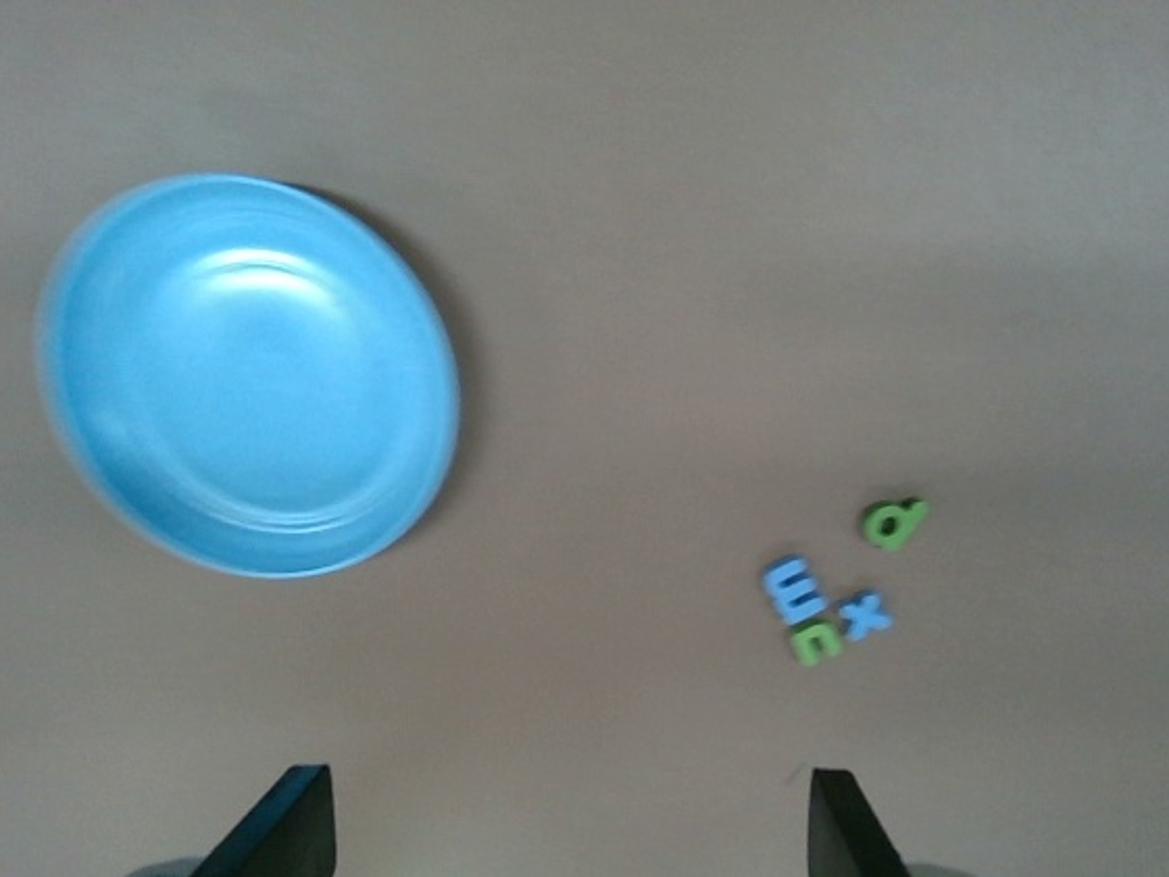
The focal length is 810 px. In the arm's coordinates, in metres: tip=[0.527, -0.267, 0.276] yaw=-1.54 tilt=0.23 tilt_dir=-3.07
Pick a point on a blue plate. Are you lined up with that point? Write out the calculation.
Blue plate: at (251, 376)
Where the gripper would land: (595, 456)
Error right in the image ≈ -0.176 m
Error up in the image ≈ 0.048 m
Image right, in the arm's axes = (cos(yaw), sin(yaw)) = (cos(-1.54), sin(-1.54)) = (0.031, -1.000)
Image up, in the arm's axes = (-sin(yaw), cos(yaw)) = (1.000, 0.031)
Move = error right · image right + error up · image up = -0.176 · (0.031, -1.000) + 0.048 · (1.000, 0.031) = (0.043, 0.177) m
Target = tip + move = (0.527, -0.267) + (0.043, 0.177) = (0.570, -0.090) m
Length of the move = √(0.043² + 0.177²) = 0.182 m
Lined up (within 0.02 m)? 0.182 ≥ 0.02, so no
